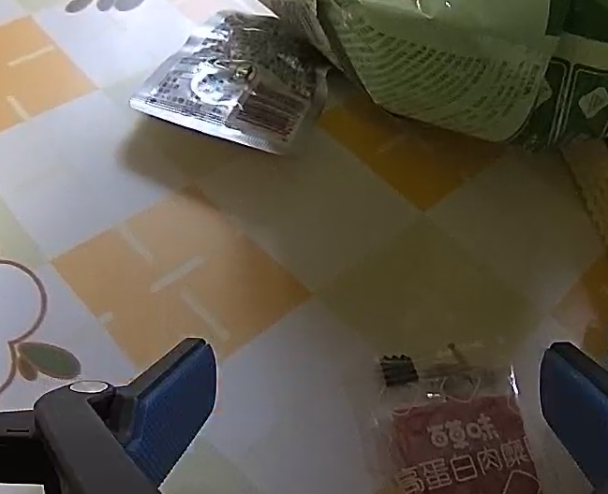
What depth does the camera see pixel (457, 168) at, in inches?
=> 10.2 inches
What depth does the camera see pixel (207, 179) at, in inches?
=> 9.2 inches
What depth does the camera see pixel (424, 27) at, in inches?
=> 6.9 inches
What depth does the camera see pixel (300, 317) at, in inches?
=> 8.2 inches
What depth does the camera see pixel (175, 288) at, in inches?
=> 8.1 inches
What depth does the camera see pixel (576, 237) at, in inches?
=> 9.8 inches
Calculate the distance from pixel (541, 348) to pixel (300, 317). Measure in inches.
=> 3.1 inches
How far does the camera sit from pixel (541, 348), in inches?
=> 8.5 inches
